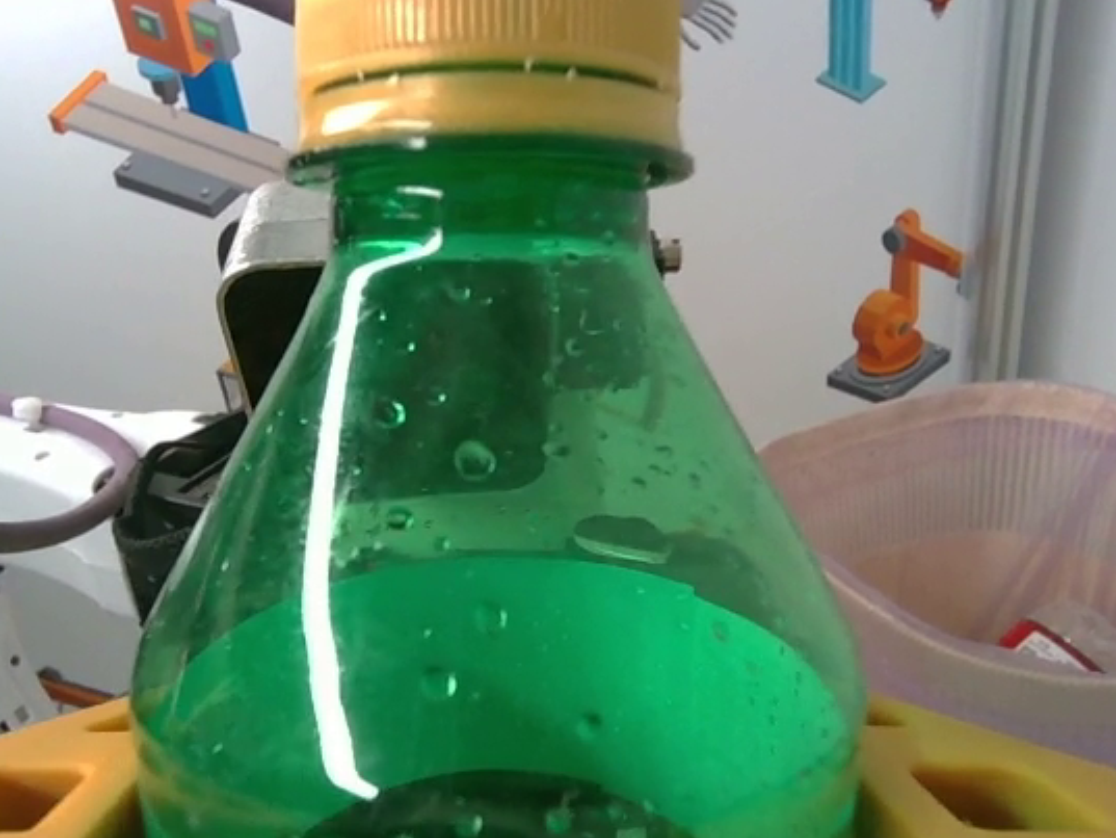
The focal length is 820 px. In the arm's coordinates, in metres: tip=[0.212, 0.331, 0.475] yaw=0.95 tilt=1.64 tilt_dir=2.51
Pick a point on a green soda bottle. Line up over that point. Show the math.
Green soda bottle: at (499, 645)
Going straight down, the gripper lands at: (495, 719)
Error right in the picture ≈ 0.003 m
Error up in the picture ≈ -0.025 m, ignoring height (the point only appears above the landing spot because of the viewpoint)
Picture right, in the arm's axes = (cos(yaw), sin(yaw)) = (cos(0.95), sin(0.95)) = (0.582, 0.813)
Picture up, in the arm's axes = (-sin(yaw), cos(yaw)) = (-0.813, 0.582)
Move = error right × picture right + error up × picture up = 0.003 × (0.582, 0.813) + (-0.025) × (-0.813, 0.582) = (0.022, -0.012) m
New position = tip + move = (0.212, 0.331) + (0.022, -0.012) = (0.234, 0.319) m
Distance to move = √(0.022² + (-0.012)²) = 0.025 m
Lined up before moving (within 0.02 m)? 0.025 ≥ 0.02, so no
